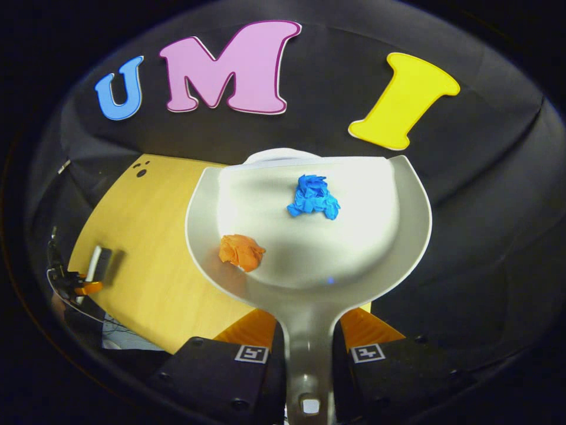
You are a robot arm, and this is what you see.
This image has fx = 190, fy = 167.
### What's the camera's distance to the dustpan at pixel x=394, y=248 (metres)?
Around 0.130 metres.

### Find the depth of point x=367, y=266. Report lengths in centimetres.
Around 13.3 centimetres.

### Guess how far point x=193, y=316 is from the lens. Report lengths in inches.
Around 14.4 inches.

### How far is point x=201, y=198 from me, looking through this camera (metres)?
Around 0.168 metres.

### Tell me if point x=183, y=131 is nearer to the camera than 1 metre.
Yes.

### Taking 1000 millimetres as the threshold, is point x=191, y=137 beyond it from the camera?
No.

